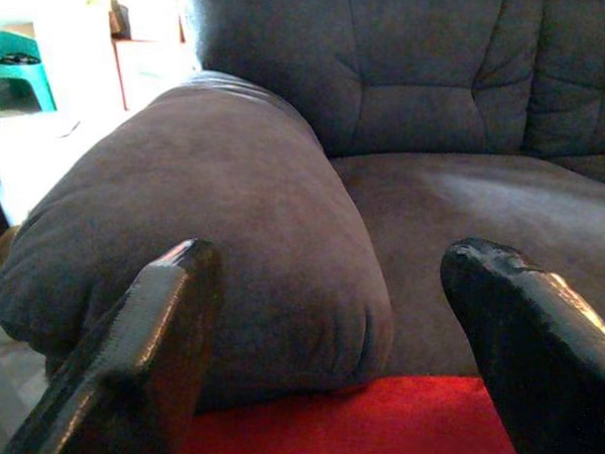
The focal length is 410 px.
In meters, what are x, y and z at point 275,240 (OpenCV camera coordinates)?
(-0.017, 0.008, 0.253)

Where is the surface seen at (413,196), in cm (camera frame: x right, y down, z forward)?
(15.1, -4.2, 54.7)

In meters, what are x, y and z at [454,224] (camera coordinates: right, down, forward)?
(0.182, -0.003, 0.479)

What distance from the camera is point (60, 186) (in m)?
0.281

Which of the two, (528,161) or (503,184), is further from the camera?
(528,161)

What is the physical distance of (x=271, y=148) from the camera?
370 mm

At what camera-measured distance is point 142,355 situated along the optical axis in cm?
5.9

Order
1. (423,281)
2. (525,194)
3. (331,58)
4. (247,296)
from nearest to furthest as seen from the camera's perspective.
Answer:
(247,296) → (423,281) → (525,194) → (331,58)

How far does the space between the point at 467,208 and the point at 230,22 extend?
1.576 feet

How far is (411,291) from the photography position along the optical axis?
15.36 inches

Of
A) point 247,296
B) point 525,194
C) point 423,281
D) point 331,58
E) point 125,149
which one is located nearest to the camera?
point 247,296

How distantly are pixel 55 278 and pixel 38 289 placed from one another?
1.1 cm

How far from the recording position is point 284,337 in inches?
9.53

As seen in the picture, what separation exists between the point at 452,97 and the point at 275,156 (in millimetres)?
531

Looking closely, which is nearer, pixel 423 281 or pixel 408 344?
pixel 408 344

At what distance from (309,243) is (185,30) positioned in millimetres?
616

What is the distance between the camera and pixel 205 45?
0.686 metres

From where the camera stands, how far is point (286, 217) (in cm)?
27.5

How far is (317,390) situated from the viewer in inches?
10.82

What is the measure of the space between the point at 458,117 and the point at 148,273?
0.785m

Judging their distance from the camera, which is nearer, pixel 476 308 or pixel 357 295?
pixel 476 308

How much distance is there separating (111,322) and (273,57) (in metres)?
0.674

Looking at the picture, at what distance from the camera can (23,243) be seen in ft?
0.791
